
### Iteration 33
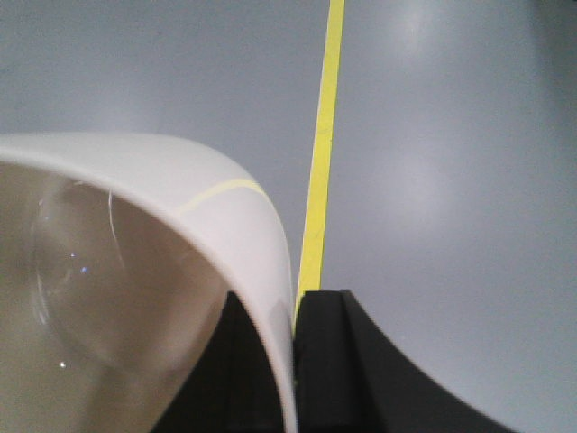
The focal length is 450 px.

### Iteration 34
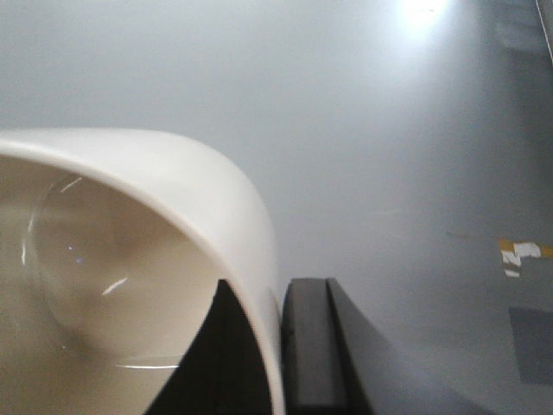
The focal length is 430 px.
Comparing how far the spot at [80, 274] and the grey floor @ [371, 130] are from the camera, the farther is the grey floor @ [371, 130].
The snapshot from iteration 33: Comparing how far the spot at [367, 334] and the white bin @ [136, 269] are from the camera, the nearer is the spot at [367, 334].
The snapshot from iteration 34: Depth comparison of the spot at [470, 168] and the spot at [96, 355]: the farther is the spot at [470, 168].
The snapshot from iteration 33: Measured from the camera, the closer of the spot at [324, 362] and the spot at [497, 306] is the spot at [324, 362].
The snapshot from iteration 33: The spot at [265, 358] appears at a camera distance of 9.0 centimeters.
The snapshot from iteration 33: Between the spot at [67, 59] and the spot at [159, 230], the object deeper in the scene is the spot at [67, 59].
